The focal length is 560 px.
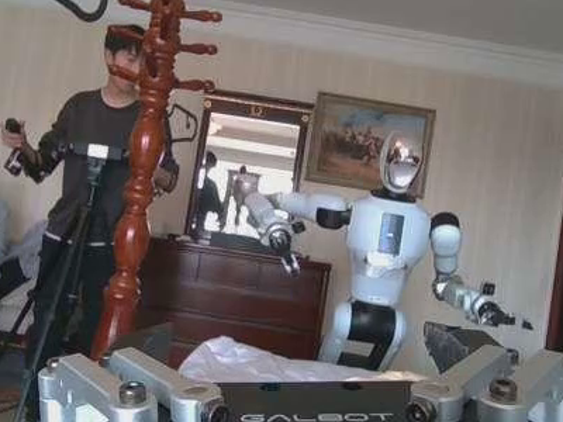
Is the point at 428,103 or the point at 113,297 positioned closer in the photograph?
the point at 113,297

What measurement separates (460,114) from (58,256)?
9.164ft

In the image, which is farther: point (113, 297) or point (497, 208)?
point (497, 208)

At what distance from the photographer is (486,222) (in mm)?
3789

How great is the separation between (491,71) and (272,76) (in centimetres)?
151.5

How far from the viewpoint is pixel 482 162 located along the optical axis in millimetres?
3806

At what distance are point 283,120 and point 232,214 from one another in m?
0.716

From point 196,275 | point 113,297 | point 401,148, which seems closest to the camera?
point 113,297

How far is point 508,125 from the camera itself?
12.541 feet

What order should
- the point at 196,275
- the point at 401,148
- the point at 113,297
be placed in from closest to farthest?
the point at 113,297
the point at 401,148
the point at 196,275

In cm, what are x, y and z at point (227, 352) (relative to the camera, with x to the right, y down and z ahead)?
(-16.2, 42.4, 166.2)

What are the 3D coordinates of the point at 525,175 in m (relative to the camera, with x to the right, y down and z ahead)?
(1.669, -0.246, 3.810)

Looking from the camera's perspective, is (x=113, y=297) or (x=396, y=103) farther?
(x=396, y=103)

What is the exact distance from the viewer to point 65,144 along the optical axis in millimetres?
2199

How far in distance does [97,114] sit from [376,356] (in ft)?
4.756

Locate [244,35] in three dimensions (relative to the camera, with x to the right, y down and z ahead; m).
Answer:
(-0.255, -1.201, 3.782)

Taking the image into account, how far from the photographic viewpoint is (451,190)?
3.792 m

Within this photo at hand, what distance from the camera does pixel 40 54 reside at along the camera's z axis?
146.54 inches

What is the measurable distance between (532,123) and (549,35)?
58.6 cm

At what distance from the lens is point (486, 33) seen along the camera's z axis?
3636 mm

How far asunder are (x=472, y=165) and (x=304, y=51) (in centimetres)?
138.4

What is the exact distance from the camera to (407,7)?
344.2cm

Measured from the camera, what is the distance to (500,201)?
379.8 cm
